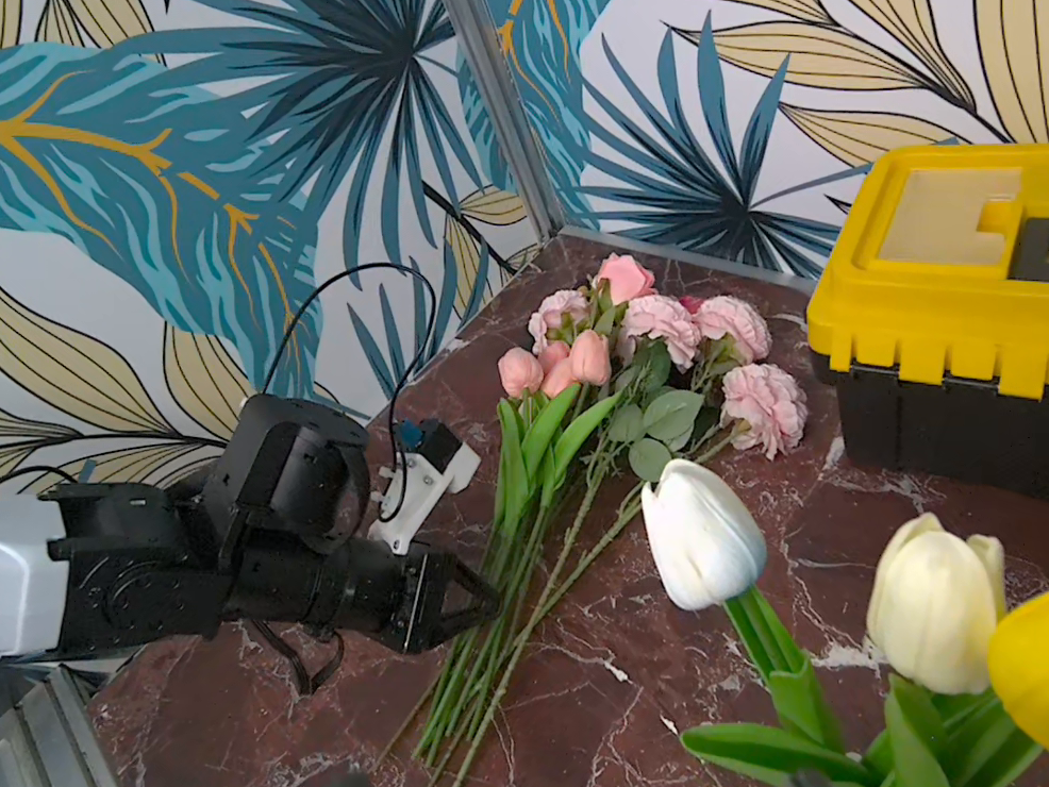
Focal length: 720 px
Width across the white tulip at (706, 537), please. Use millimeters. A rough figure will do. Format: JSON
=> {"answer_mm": 32}
